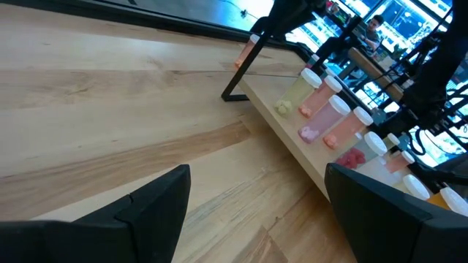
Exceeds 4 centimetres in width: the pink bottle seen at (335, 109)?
no

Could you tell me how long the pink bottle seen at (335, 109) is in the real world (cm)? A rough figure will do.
approx. 6 centimetres

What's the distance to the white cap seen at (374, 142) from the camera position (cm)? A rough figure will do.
approx. 25 centimetres

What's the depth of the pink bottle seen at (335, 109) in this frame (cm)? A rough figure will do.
approx. 26 centimetres

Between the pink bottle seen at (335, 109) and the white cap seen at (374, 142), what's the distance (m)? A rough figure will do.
approx. 0.05 metres

